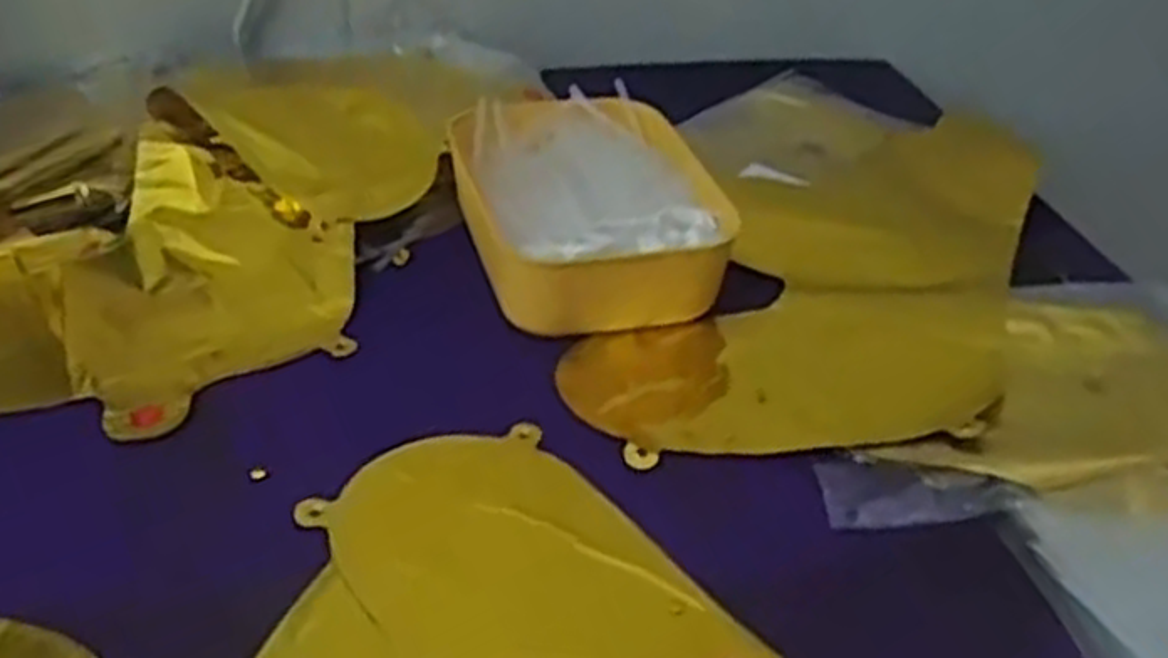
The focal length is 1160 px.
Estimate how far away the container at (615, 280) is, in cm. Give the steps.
Opposite edges: (463, 216), (738, 216)
True size ≈ 16.2 cm
Size in the image = 738 - 463 = 275 px
Depth = focal length · true size / size in the image = 1160 · 16.2 / 275 = 68.3 cm
